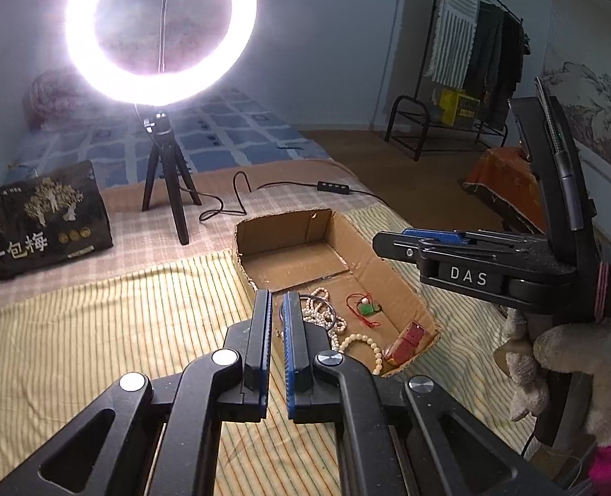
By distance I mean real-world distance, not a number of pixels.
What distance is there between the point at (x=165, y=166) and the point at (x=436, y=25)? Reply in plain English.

The point at (x=165, y=166) and the point at (x=436, y=25) sit about 1949 millimetres from each other.

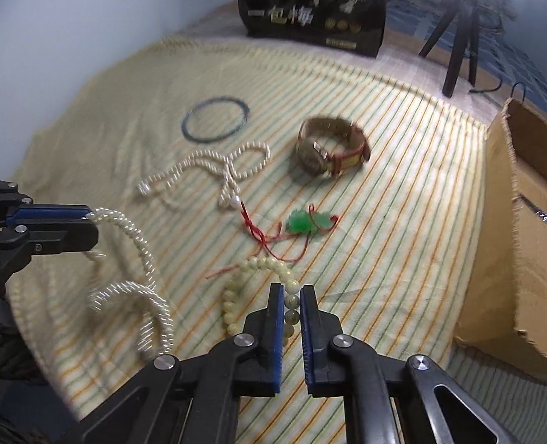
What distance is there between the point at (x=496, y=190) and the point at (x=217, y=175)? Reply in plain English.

The point at (x=496, y=190) and the point at (x=217, y=175) sit about 229 millimetres from each other.

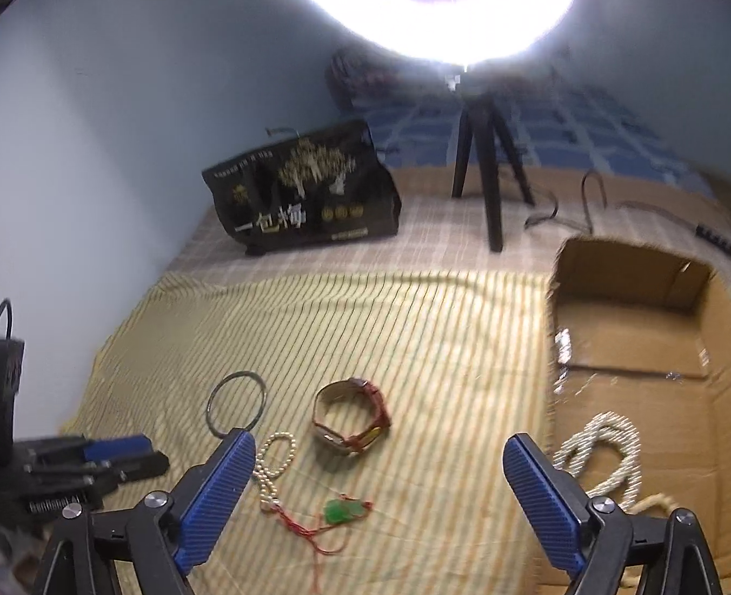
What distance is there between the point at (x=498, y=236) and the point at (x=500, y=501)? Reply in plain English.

The point at (x=498, y=236) and the point at (x=500, y=501) sit about 269 millimetres from each other.

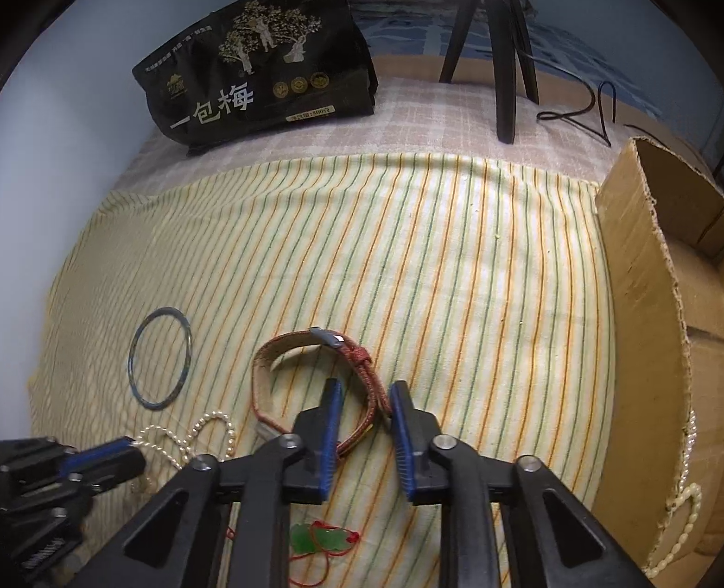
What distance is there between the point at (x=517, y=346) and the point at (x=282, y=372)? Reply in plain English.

The point at (x=517, y=346) and the point at (x=282, y=372) sit about 114 millimetres from each other.

